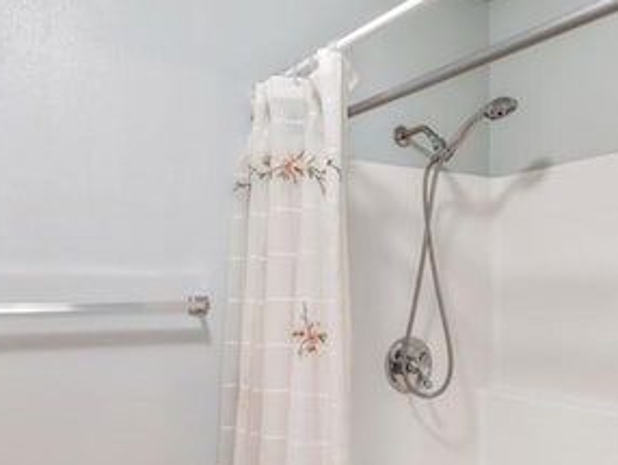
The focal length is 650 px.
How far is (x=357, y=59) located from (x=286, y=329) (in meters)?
0.89

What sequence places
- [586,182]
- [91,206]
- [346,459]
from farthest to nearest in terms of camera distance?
[586,182] > [91,206] > [346,459]

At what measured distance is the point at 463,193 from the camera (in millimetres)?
1988

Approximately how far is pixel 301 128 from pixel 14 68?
624 millimetres

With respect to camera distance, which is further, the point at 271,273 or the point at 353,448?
the point at 353,448

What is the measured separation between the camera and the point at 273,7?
177 cm

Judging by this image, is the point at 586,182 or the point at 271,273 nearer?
the point at 271,273

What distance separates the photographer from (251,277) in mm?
1491

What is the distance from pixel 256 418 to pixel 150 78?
83 centimetres

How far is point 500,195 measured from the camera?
6.56ft

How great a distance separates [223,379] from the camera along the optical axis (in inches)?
61.3

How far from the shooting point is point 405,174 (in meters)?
1.90

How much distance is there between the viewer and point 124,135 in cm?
154

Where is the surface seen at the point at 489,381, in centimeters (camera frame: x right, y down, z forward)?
(56, 46, 194)

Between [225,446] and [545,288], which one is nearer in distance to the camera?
[225,446]

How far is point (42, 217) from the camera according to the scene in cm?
143

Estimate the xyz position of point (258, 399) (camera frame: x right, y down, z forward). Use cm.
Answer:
(-12, 38, 144)

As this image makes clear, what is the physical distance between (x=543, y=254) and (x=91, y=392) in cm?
128

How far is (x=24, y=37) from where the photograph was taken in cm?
146

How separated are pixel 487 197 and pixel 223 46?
0.91 metres

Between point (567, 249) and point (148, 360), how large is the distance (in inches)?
45.9

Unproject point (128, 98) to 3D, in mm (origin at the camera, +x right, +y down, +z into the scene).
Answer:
(-417, -302, 1552)

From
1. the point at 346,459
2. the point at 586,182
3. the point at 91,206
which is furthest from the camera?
the point at 586,182
